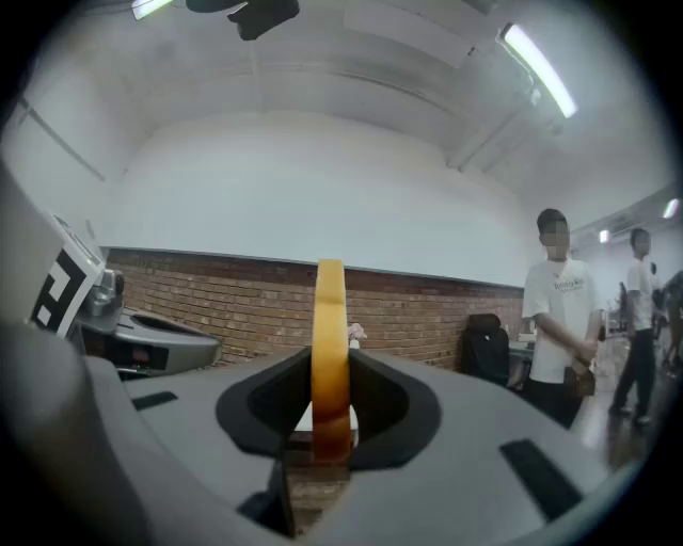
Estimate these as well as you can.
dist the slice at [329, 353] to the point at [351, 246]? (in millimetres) ~960 mm
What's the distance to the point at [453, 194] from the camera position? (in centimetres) ~132.5 cm
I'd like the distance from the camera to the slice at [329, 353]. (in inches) ~3.8 in
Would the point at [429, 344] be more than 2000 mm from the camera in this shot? Nope
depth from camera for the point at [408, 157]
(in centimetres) ~132.1 cm
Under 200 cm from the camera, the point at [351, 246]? Yep
